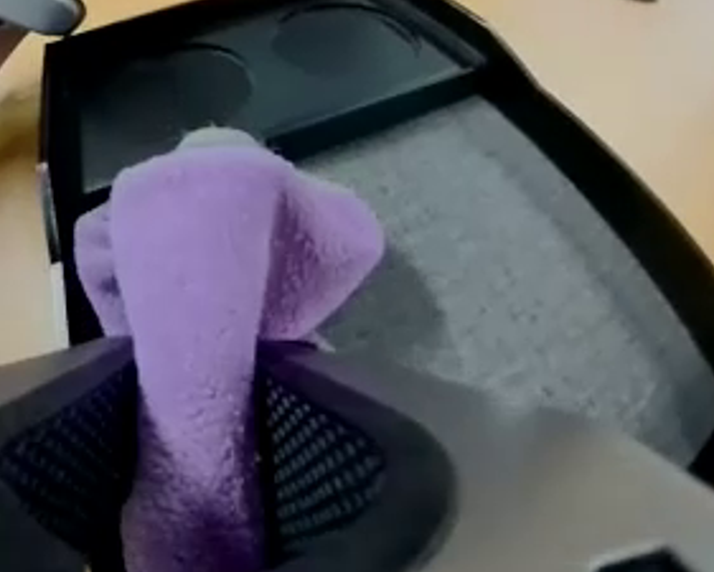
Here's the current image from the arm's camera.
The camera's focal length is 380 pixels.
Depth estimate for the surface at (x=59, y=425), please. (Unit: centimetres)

About 6.5 centimetres.

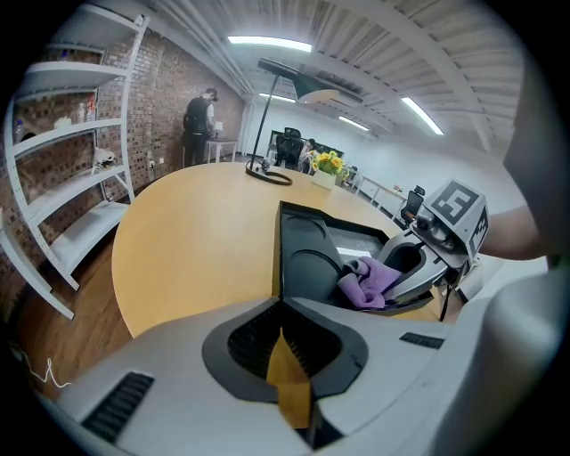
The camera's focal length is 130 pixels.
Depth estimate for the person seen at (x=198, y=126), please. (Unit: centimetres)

About 168.9 centimetres.

